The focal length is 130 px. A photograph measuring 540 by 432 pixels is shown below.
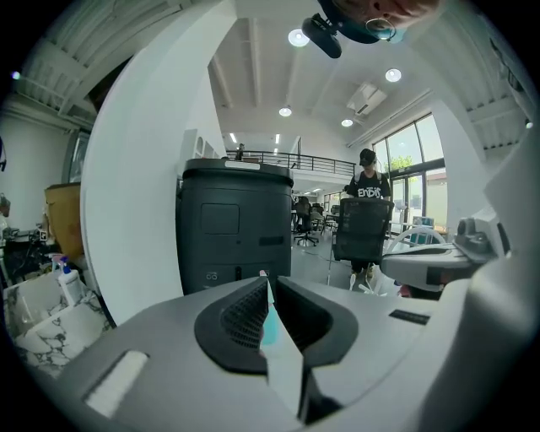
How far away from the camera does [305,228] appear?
286.0cm

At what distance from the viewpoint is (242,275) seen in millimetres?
522

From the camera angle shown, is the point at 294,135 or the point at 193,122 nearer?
the point at 193,122

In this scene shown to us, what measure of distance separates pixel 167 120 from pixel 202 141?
165.7 centimetres

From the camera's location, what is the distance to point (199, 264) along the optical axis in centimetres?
47.8

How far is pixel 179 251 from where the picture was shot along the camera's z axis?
482mm

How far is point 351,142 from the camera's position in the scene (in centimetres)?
498.0

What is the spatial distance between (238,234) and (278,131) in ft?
18.46

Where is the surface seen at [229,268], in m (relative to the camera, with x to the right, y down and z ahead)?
(-0.181, 0.229, 0.506)

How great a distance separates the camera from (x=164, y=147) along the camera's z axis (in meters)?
0.30

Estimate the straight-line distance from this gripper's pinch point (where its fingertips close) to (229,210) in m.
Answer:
0.43

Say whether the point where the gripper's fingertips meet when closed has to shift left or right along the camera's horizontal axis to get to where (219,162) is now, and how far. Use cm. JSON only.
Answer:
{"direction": "left", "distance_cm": 19.2}

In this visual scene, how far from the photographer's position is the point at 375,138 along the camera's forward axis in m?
4.16

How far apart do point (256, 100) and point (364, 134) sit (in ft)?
15.44

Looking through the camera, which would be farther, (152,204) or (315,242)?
(315,242)

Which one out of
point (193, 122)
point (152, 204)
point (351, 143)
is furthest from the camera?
point (351, 143)

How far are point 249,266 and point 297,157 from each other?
5.71 metres

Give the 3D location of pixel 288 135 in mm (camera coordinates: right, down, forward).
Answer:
(764, -3485, 5005)

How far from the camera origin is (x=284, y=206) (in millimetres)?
587

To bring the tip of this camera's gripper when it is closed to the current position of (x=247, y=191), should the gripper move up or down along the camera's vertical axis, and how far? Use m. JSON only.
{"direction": "up", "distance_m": 0.152}

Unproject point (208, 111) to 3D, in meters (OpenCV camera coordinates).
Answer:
(-1.157, -1.916, 1.834)

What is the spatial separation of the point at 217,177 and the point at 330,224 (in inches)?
183.23

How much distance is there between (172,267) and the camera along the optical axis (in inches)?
15.01

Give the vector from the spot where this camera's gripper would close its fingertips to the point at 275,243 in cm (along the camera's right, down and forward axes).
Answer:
(1.0, 7.5, 45.7)

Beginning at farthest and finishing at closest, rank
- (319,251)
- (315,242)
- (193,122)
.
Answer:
(315,242) > (319,251) > (193,122)

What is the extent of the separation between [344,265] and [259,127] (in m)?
5.59

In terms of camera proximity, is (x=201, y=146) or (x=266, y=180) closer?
(x=266, y=180)
